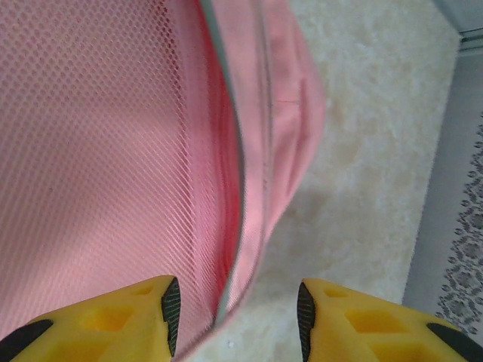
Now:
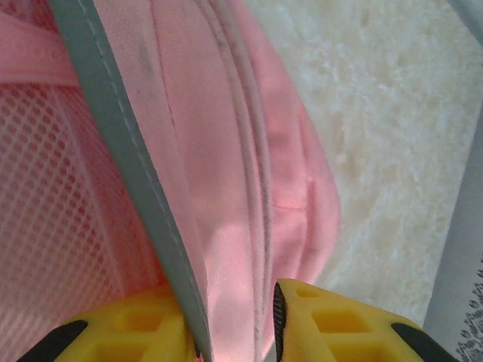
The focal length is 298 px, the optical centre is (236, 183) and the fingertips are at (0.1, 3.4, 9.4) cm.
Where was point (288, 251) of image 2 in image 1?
[286, 140]
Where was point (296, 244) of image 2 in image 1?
[292, 134]
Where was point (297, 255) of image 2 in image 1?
[293, 143]
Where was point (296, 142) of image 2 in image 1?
[291, 44]
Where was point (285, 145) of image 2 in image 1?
[282, 46]
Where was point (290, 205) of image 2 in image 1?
[287, 99]
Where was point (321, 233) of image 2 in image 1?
[312, 121]
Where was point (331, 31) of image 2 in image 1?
out of view
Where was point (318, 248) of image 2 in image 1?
[309, 134]
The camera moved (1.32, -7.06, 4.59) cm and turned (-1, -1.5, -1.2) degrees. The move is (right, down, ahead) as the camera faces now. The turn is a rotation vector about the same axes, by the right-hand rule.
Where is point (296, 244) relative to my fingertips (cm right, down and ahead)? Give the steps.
In image 1: (292, 134)
Lens distortion: small
Corrected for the turn = (292, 134) rotated by (1, 1.5, 1.2) degrees = (301, 130)
Disparity in y = 130 - 244 = -114 px
Pixels from centre = 130 - 183 = -53 px
Depth = (focal length * move down - pixels from centre * move ahead) / disparity = (298 * (-7.06) - (-53) * 4.59) / (-114) = (-2103.88 - (-243.27)) / (-114) = -1860.61 / (-114) = 16.3 cm
Right of the camera = (x - centre x) * depth / focal length = (296 - 236) * 16.3 / 298 = 3.3 cm
Down from the camera = (y - centre y) * depth / focal length = (244 - 183) * 16.3 / 298 = 3.3 cm
From the fingertips = (right, down, depth) - fingertips = (3.3, 3.3, 16.3) - (0.1, 3.4, 9.4) = (3.2, -0.1, 6.9) cm
Between the fingers? no
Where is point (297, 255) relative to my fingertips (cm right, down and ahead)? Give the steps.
In image 1: (293, 143)
Lens distortion: small
Corrected for the turn = (293, 143) rotated by (1, 1.5, 1.2) degrees = (302, 139)
Disparity in y = 139 - 255 = -116 px
Pixels from centre = 139 - 183 = -44 px
Depth = (focal length * move down - pixels from centre * move ahead) / disparity = (298 * (-7.06) - (-44) * 4.59) / (-116) = (-2103.88 - (-201.96)) / (-116) = -1901.92 / (-116) = 16.4 cm
Right of the camera = (x - centre x) * depth / focal length = (297 - 236) * 16.4 / 298 = 3.4 cm
Down from the camera = (y - centre y) * depth / focal length = (255 - 183) * 16.4 / 298 = 4.0 cm
From the fingertips = (right, down, depth) - fingertips = (3.4, 4.0, 16.4) - (0.1, 3.4, 9.4) = (3.3, 0.6, 7.0) cm
Between the fingers? no
